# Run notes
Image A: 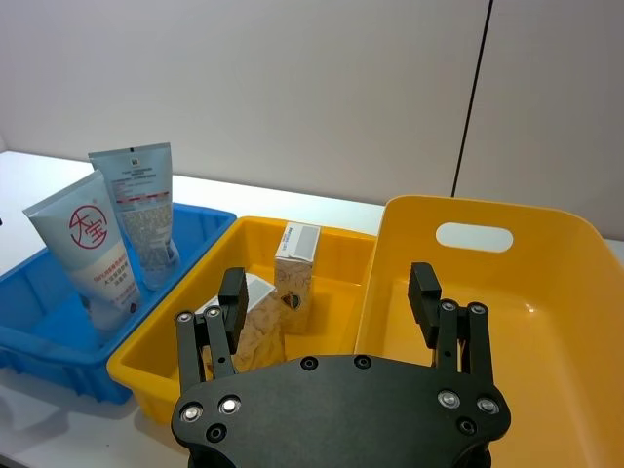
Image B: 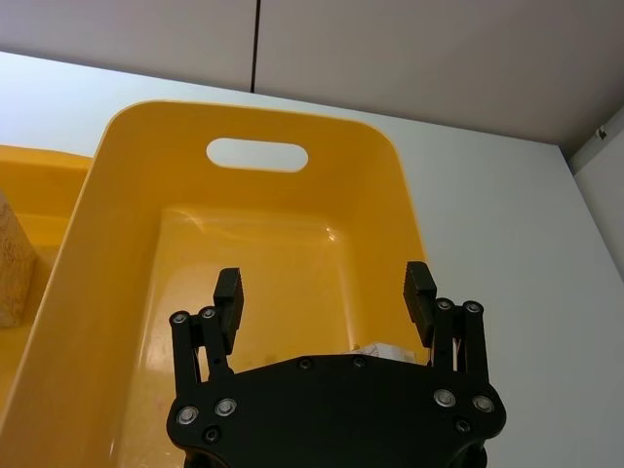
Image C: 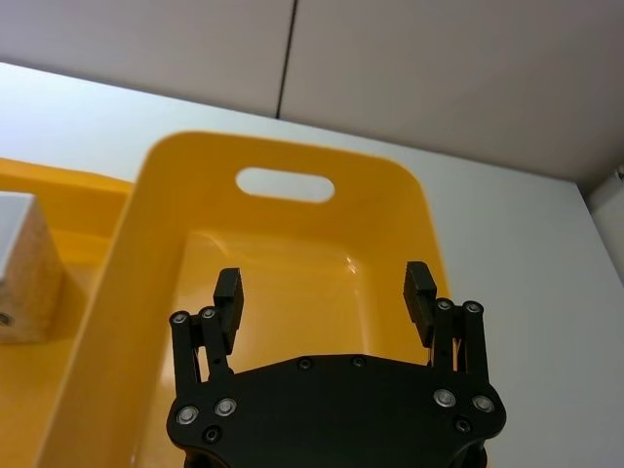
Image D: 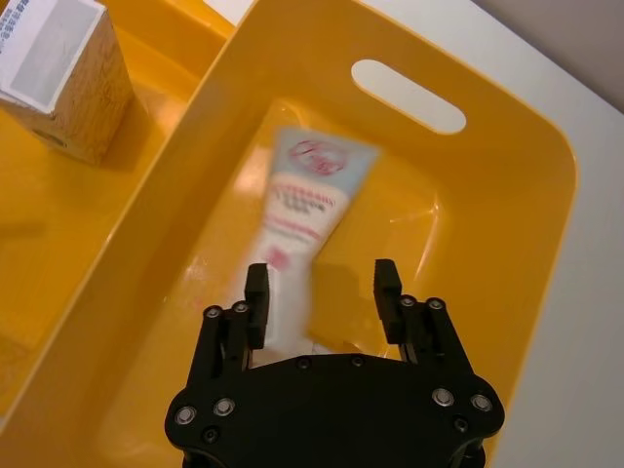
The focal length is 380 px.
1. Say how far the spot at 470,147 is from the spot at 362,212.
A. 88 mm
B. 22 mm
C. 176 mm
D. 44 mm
A
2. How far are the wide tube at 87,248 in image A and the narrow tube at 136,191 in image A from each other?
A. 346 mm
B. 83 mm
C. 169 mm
B
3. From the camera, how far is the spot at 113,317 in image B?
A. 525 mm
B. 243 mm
B
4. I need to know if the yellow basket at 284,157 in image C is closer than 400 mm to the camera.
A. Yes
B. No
A
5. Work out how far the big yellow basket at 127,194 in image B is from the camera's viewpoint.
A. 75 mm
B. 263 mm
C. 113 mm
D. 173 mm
B
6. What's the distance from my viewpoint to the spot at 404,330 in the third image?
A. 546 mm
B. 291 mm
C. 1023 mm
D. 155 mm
B
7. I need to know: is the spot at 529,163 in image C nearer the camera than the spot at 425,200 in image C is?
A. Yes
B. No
B
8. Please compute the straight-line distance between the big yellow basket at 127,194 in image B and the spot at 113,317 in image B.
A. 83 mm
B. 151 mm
A
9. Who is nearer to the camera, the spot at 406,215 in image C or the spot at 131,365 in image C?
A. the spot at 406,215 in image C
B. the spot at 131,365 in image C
B
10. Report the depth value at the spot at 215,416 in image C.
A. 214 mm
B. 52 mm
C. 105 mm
C
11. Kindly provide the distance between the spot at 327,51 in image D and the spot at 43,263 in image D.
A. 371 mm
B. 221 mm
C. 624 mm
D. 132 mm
B
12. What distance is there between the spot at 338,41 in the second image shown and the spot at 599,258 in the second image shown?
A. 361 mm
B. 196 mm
A
